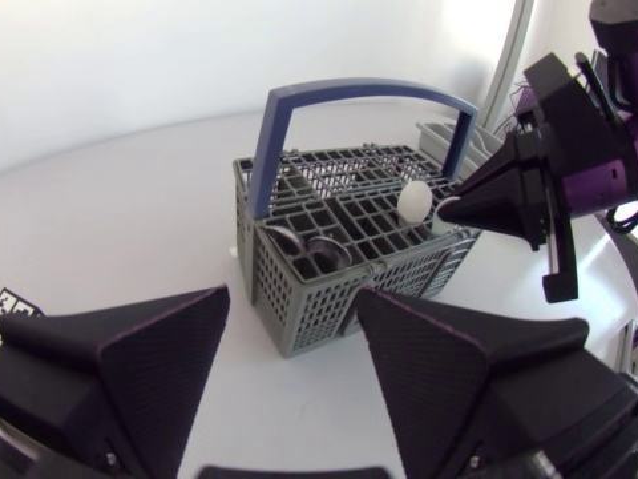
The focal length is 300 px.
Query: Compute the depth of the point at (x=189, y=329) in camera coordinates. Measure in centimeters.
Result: 7.3 cm
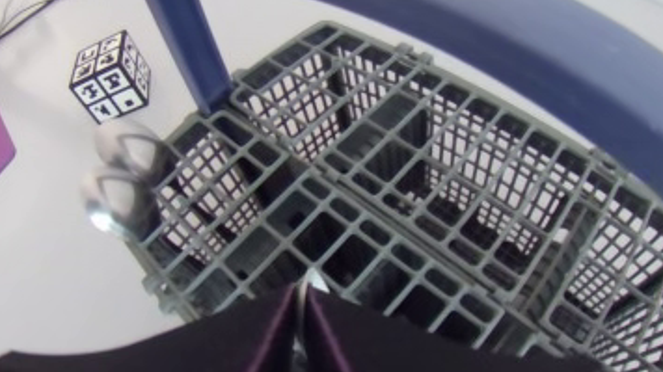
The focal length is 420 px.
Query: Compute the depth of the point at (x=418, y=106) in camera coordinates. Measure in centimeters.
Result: 17.1 cm
